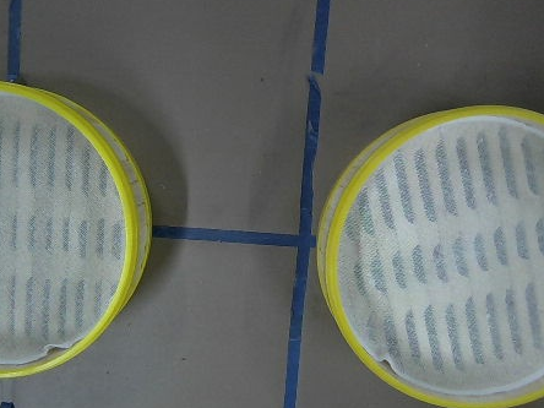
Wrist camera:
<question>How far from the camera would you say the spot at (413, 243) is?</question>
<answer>44.8 centimetres.</answer>
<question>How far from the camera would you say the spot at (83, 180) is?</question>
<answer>43.8 centimetres.</answer>
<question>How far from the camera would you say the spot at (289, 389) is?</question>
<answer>48.6 centimetres.</answer>
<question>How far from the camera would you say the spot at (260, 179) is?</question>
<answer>46.7 centimetres.</answer>
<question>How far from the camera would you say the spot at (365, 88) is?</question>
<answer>46.0 centimetres.</answer>
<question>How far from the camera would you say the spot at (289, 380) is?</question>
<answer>48.5 centimetres.</answer>
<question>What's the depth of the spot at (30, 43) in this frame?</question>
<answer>45.1 centimetres.</answer>
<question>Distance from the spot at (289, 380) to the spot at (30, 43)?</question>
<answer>35.2 centimetres.</answer>
